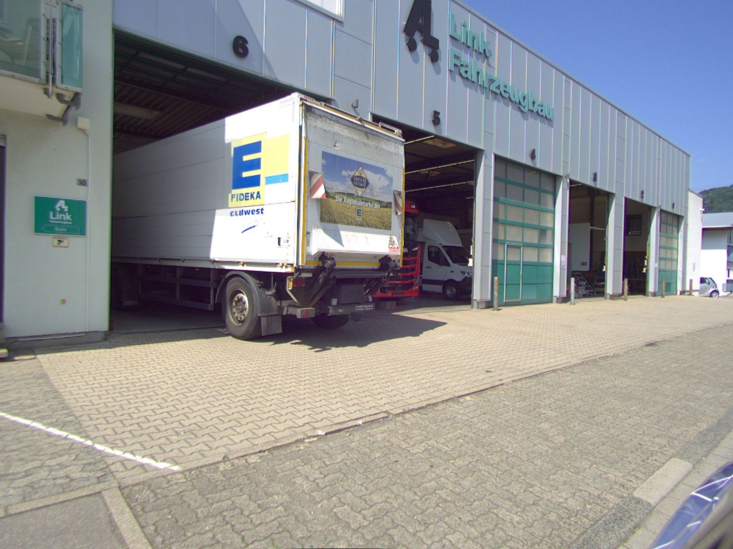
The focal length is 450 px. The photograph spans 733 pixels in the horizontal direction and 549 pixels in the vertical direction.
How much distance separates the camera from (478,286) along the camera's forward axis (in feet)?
46.4

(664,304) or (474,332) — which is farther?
(664,304)

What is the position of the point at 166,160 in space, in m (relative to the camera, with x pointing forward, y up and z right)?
(8.87, 2.21, -4.01)

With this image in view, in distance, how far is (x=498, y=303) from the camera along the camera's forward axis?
13.9 metres

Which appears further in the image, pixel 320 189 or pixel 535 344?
pixel 535 344

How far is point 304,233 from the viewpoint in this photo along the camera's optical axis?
6395 millimetres

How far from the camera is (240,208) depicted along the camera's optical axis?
23.8ft

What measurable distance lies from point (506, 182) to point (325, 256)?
10.5m

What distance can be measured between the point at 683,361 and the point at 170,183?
31.6 feet

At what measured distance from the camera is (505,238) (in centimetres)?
1547

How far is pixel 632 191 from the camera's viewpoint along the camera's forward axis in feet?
73.8

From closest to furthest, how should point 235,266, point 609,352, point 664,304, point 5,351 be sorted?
point 5,351 < point 235,266 < point 609,352 < point 664,304

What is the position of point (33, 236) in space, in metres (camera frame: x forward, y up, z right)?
(6.12, 0.51, -4.67)

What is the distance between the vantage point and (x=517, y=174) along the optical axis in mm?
15795

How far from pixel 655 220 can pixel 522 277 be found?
14.0m

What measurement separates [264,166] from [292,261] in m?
1.52

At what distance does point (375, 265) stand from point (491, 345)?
2.46 meters

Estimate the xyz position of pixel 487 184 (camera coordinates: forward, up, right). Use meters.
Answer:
(14.15, 2.67, 3.68)

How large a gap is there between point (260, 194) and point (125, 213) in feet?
16.4

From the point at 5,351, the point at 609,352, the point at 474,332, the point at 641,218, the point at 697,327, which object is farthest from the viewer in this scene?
the point at 641,218

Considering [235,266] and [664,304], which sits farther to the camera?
[664,304]

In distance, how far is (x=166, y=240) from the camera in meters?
8.84

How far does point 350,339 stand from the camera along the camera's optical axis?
7.86 m
